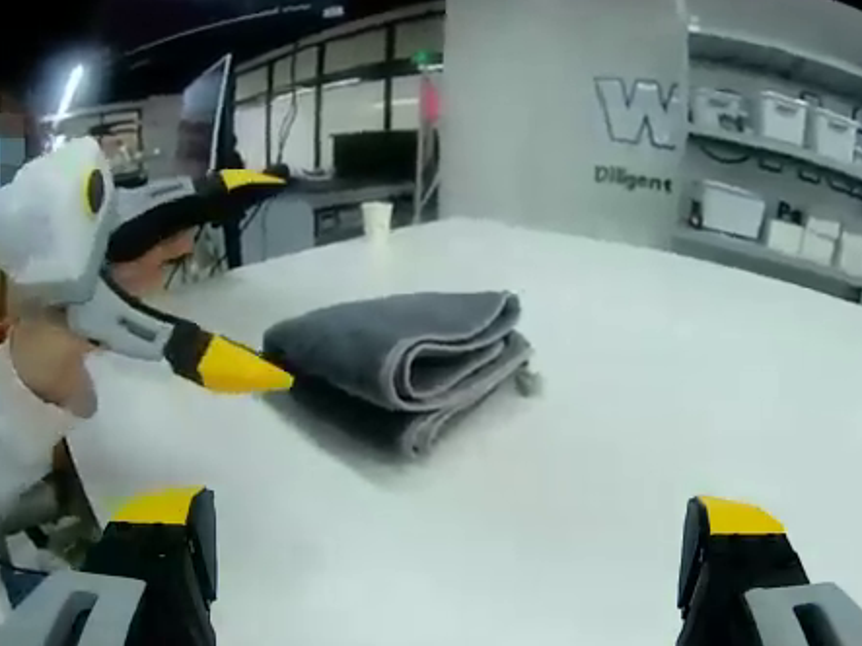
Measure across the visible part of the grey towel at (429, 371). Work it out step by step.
Physical span ≈ 20.5 cm
Opposite edges: (295, 392), (528, 356)
Apparent span = √((528 − 295)² + (392 − 356)²) = 236 px
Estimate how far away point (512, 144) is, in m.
2.75
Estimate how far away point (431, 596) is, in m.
0.17
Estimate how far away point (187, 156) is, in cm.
63.4
